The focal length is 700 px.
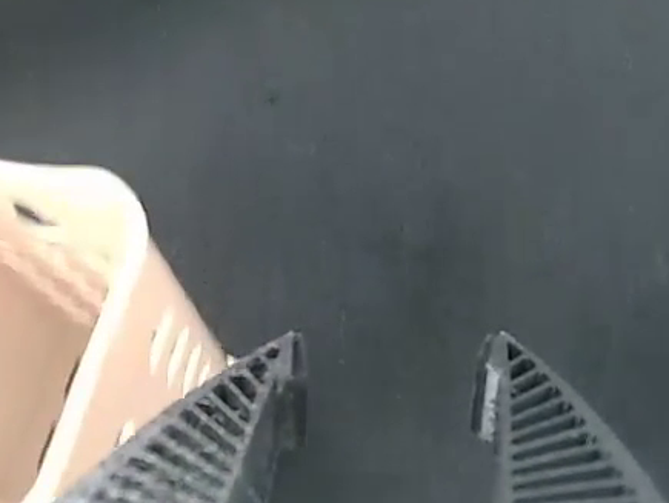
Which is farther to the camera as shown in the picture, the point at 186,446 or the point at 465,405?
the point at 465,405

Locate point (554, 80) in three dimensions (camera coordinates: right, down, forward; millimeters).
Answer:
(100, -78, 315)

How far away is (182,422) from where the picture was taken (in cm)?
10.3

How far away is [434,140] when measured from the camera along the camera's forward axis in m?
0.311

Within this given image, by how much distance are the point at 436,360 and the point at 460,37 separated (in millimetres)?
152

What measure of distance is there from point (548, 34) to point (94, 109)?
8.45 inches

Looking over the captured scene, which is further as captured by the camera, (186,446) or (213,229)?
(213,229)

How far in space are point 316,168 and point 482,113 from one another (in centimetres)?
7.9

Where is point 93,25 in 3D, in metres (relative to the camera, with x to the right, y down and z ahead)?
(-0.118, -0.110, 0.342)

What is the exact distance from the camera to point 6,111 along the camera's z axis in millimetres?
330

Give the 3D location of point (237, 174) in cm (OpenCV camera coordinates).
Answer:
(-4.4, -3.5, 31.4)

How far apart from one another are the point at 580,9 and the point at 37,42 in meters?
0.260

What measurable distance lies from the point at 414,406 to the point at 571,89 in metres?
0.158

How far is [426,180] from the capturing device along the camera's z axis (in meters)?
0.306

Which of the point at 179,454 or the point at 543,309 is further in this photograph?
the point at 543,309

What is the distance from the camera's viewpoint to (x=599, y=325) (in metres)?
0.281

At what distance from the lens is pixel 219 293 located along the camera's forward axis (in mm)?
297

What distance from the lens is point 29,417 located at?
27.3 cm

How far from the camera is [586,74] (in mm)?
314

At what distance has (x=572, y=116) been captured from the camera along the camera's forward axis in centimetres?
30.9

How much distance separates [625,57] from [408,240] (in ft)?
0.432
